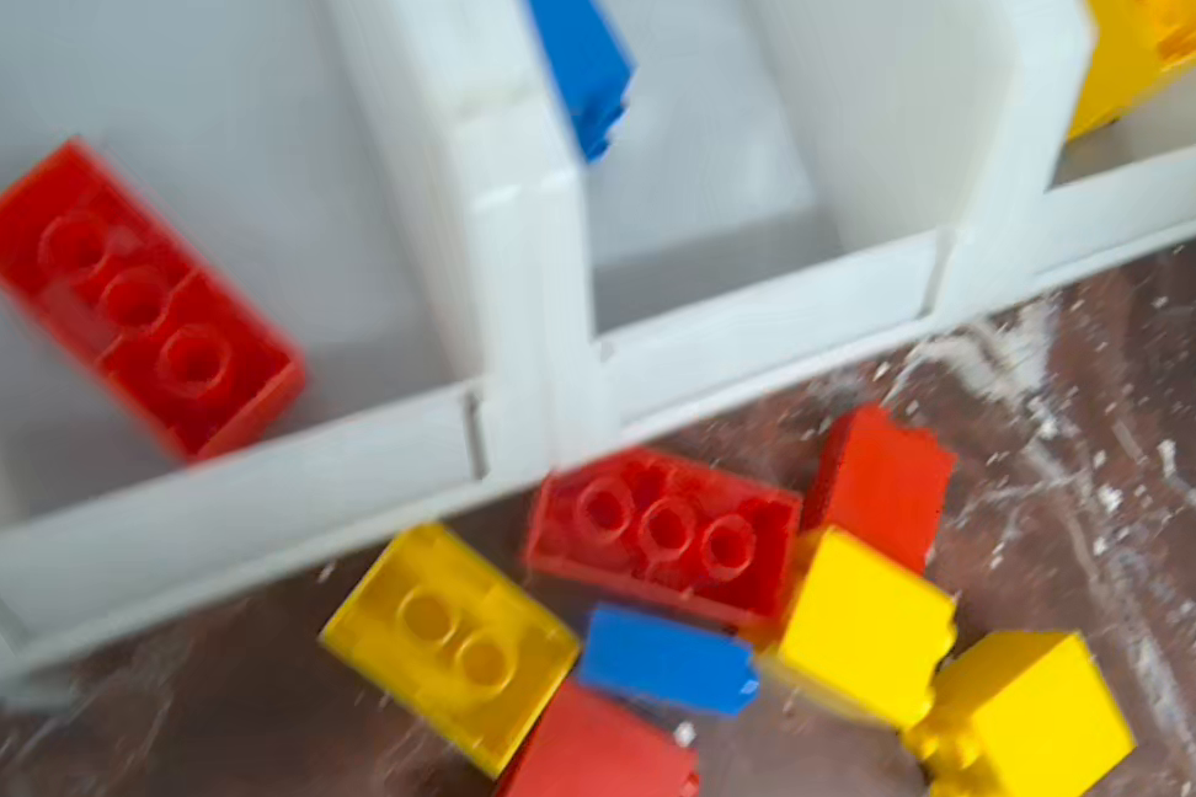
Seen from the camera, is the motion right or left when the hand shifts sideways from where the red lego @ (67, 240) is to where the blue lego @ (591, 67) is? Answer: right
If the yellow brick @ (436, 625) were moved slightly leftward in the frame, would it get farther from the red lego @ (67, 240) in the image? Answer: no
